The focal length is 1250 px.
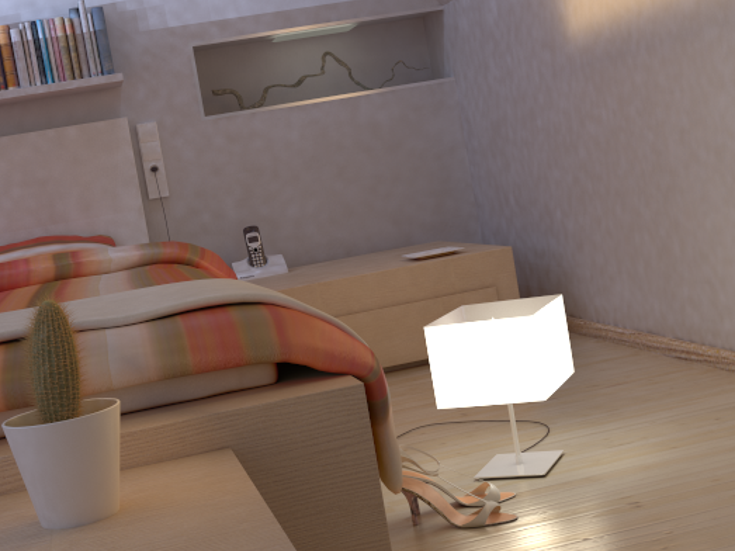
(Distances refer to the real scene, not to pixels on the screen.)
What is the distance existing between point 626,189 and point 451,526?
1.65 meters

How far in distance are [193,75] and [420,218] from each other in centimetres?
106

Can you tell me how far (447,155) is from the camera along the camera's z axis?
196 inches

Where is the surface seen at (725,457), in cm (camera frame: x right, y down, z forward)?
(69, 35, 243)

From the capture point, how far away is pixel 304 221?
4.86 meters

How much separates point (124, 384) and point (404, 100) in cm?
325

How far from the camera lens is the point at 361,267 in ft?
13.9

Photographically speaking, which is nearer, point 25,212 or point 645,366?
point 645,366

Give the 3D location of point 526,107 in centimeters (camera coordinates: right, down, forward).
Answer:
(54, -58, 428)

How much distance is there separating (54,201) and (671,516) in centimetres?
301

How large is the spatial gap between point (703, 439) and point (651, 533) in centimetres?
58

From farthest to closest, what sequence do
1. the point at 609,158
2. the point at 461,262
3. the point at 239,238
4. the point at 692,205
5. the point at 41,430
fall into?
the point at 239,238 > the point at 461,262 > the point at 609,158 > the point at 692,205 > the point at 41,430

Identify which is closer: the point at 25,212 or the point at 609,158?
the point at 609,158

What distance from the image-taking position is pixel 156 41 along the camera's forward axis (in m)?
4.70

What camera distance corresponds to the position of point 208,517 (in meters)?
1.42

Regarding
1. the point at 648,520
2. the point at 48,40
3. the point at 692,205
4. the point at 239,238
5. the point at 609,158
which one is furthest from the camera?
the point at 239,238

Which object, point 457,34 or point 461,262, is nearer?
point 461,262

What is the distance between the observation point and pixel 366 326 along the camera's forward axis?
396 centimetres

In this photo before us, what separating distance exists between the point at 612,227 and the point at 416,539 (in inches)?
70.4

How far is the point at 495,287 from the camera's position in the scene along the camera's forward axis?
4.06 meters

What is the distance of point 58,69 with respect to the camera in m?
4.44

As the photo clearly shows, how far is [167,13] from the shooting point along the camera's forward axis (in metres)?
4.71

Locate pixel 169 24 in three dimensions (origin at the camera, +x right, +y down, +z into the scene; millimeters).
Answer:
(-755, -956, 4708)
